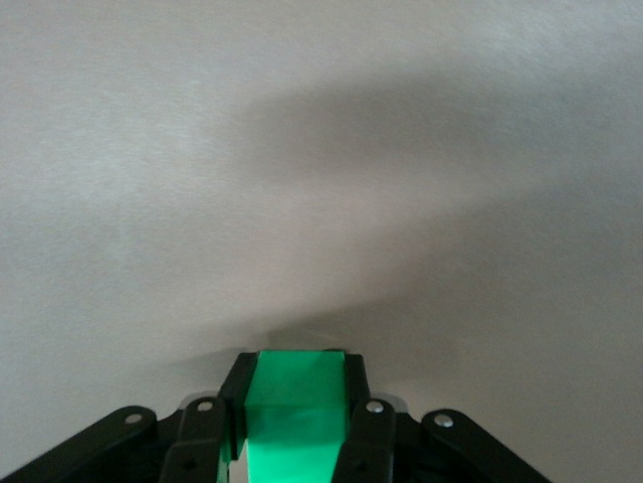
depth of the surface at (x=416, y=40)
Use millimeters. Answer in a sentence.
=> In this image, the depth of the surface at (x=416, y=40) is roughly 131 mm.
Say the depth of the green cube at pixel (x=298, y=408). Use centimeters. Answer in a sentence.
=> From the lens, the green cube at pixel (x=298, y=408) is about 12.4 cm away.
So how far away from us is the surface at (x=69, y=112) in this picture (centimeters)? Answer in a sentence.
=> In this image, the depth of the surface at (x=69, y=112) is roughly 14.0 cm.
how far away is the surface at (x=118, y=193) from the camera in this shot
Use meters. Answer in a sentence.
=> The surface at (x=118, y=193) lies at roughly 0.147 m from the camera.
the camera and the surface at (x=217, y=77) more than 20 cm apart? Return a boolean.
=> false
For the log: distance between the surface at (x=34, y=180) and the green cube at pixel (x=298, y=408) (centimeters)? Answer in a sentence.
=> The distance of the surface at (x=34, y=180) from the green cube at pixel (x=298, y=408) is about 13.0 cm.
